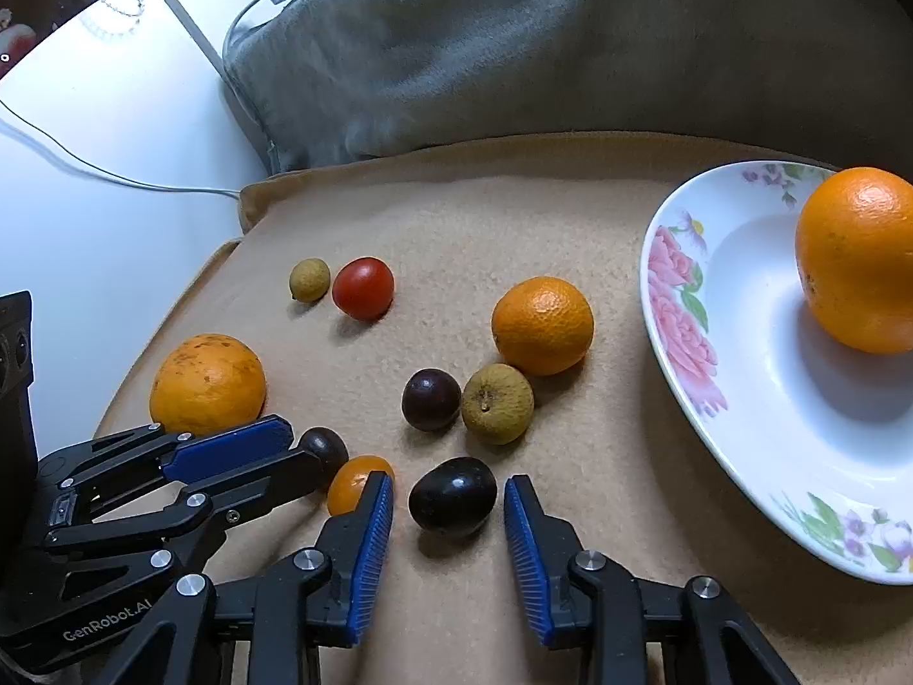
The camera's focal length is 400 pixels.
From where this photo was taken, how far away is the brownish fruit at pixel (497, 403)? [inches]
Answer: Roughly 4.9 inches from the viewpoint.
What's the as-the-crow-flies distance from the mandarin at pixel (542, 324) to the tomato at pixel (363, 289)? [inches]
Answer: About 4.1 inches, straight-line.
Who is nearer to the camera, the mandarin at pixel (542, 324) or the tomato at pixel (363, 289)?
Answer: The closer one is the mandarin.
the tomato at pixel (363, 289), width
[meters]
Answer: 0.032 meters wide.
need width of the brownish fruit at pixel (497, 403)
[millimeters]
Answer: Roughly 25 millimeters.
